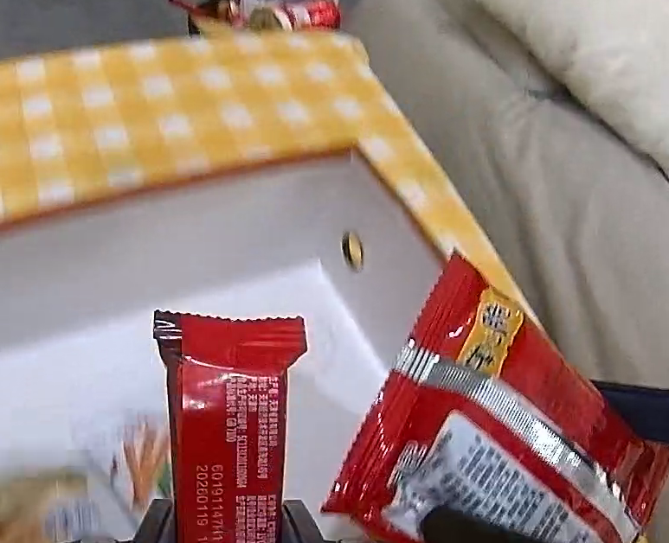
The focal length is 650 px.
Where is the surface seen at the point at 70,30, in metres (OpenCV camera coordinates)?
(-0.590, -0.585, 1.355)

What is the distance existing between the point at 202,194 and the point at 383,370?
167 mm

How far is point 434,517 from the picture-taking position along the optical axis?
168mm

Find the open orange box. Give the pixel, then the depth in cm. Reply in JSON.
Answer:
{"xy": [92, 296], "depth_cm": 37.3}

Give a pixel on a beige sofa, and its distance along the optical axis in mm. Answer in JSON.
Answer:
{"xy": [605, 236], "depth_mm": 643}

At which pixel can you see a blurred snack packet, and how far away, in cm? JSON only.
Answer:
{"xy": [16, 503], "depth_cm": 25.2}

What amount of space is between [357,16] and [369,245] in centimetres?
65.5

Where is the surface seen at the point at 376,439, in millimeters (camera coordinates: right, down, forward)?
(12, 46, 173)

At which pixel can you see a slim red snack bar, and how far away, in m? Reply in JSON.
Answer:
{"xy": [228, 477], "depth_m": 0.133}

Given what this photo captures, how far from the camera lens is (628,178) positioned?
67.5 centimetres

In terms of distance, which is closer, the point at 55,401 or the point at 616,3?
the point at 55,401

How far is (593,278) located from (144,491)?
498mm

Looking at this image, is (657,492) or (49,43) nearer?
(657,492)

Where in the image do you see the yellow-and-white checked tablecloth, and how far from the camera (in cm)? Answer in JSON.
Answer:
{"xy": [24, 130], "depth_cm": 50.3}

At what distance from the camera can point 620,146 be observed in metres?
0.706

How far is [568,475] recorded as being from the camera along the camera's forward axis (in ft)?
0.576

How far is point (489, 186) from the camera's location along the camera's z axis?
29.03 inches

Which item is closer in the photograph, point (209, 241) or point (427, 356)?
point (427, 356)

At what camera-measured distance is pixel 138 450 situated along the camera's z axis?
341 millimetres

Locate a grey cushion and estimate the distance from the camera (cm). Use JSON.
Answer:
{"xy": [605, 35], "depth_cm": 68.4}

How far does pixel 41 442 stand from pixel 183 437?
0.254 meters

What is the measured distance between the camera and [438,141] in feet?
2.622

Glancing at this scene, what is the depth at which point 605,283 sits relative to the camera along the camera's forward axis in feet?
2.056
